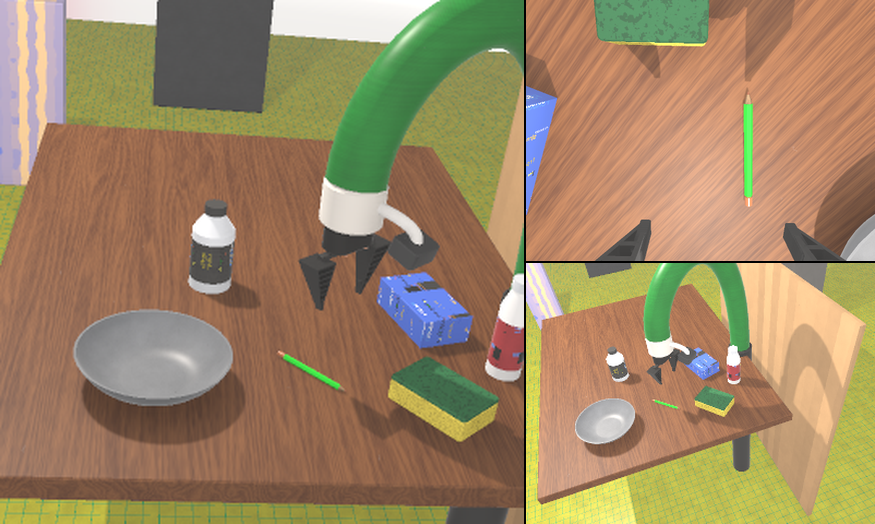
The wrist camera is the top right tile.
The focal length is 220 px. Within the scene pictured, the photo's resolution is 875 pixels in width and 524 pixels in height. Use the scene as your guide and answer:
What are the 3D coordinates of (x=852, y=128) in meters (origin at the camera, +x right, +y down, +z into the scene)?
(0.133, -0.002, 0.194)

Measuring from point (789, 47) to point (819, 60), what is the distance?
0.028 meters

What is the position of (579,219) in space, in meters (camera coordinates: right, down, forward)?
(-0.117, 0.086, 0.217)

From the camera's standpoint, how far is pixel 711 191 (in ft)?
0.690

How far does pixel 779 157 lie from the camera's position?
0.201 m

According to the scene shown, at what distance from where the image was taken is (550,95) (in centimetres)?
17.8

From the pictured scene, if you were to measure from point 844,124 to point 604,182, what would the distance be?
22.1 centimetres

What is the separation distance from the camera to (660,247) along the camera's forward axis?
0.229 metres

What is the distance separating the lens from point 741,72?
0.177 meters

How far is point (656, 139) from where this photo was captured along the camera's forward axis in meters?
0.194

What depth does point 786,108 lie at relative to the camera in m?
0.187

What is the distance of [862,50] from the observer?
174mm

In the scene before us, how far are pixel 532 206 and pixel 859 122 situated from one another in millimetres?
309

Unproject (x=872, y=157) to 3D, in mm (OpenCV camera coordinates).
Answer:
(157, 24, 203)

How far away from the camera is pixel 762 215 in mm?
220
